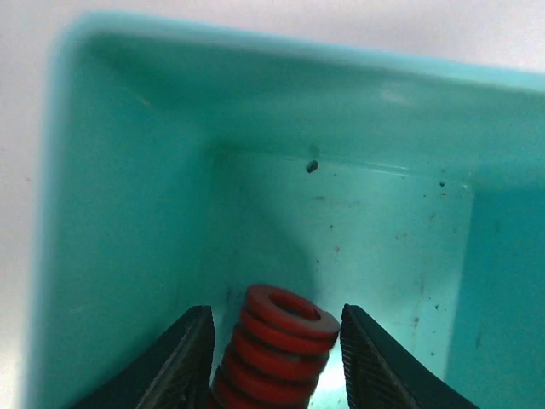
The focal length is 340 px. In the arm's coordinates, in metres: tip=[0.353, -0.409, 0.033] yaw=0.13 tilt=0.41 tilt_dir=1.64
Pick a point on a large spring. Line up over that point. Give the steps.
Large spring: at (277, 353)
Spot straight below the gripper: (273, 328)
Gap right in the image ≈ 0.001 m
Gap up in the image ≈ -0.002 m
Image right, in the arm's axes = (cos(yaw), sin(yaw)) = (cos(0.13), sin(0.13)) = (0.992, 0.130)
Image up, in the arm's axes = (-sin(yaw), cos(yaw)) = (-0.130, 0.992)
Move = gap right * image right + gap up * image up = 0.001 * (0.992, 0.130) + (-0.002) * (-0.130, 0.992) = (0.001, -0.002) m
Target = tip + move = (0.353, -0.409) + (0.001, -0.002) = (0.354, -0.411) m
Distance to move = sqrt(0.001^2 + (-0.002)^2) = 0.002 m
Lined up before the move (within 0.02 m)? 0.002 < 0.02, so yes
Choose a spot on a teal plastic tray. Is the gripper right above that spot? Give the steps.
Teal plastic tray: at (432, 257)
Spot straight below the gripper: (273, 328)
Gap right in the image ≈ 0.056 m
Gap up in the image ≈ 0.016 m
Image right, in the arm's axes = (cos(yaw), sin(yaw)) = (cos(0.13), sin(0.13)) = (0.992, 0.130)
Image up, in the arm's axes = (-sin(yaw), cos(yaw)) = (-0.130, 0.992)
Move = gap right * image right + gap up * image up = 0.056 * (0.992, 0.130) + 0.016 * (-0.130, 0.992) = (0.053, 0.023) m
Target = tip + move = (0.353, -0.409) + (0.053, 0.023) = (0.406, -0.386) m
Distance to move = sqrt(0.053^2 + 0.023^2) = 0.058 m
Lined up (within 0.02 m)? 0.058 >= 0.02, so no
